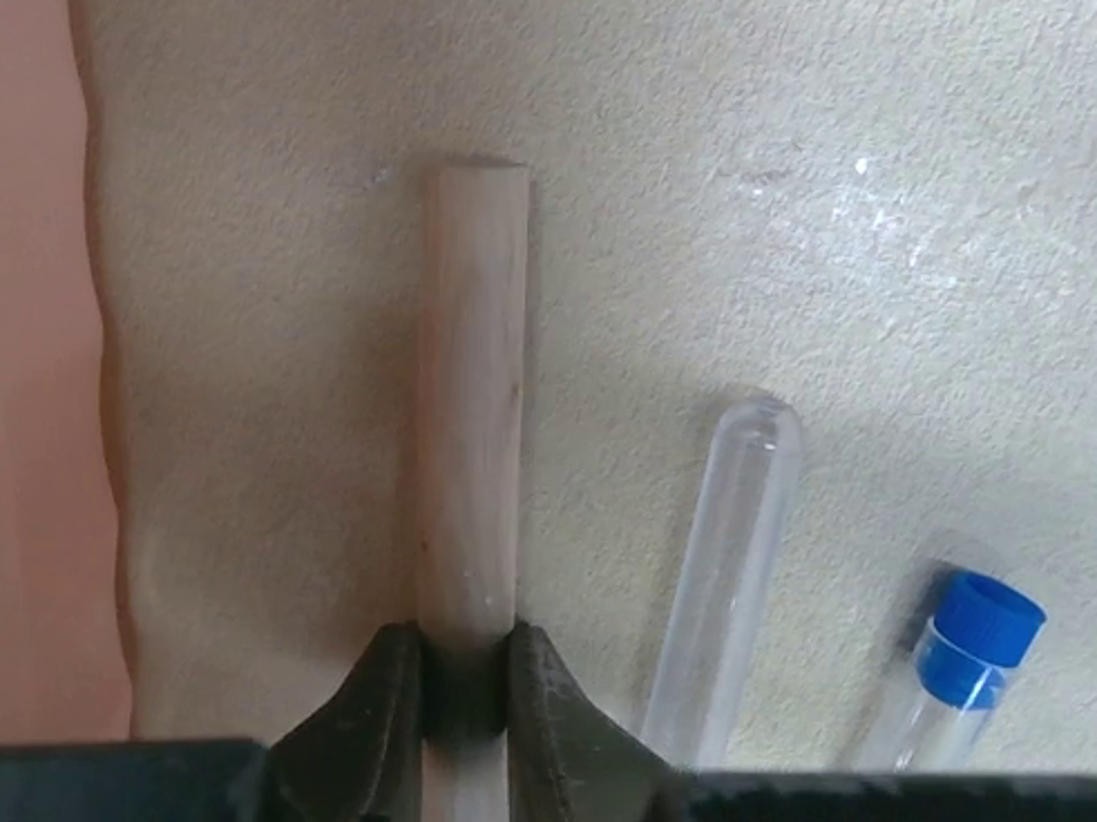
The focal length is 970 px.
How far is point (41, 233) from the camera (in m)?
0.143
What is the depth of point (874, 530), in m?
0.143
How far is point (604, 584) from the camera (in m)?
0.149
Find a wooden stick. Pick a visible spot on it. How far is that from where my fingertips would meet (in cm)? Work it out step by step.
Where the fingertips would meet: pixel (468, 649), depth ~ 14.6 cm
Wooden stick: pixel (477, 202), depth ~ 13.2 cm
Ahead = object depth - fingertip depth = 13.2 - 14.6 = -1.4 cm
Right of the fingertips ~ 0.1 cm
Down from the fingertips ~ -6.4 cm
Straight-line distance = sqrt(ahead**2 + right**2 + down**2) = sqrt((-1.4)**2 + 0.1**2 + (-6.4)**2) = 6.6 cm
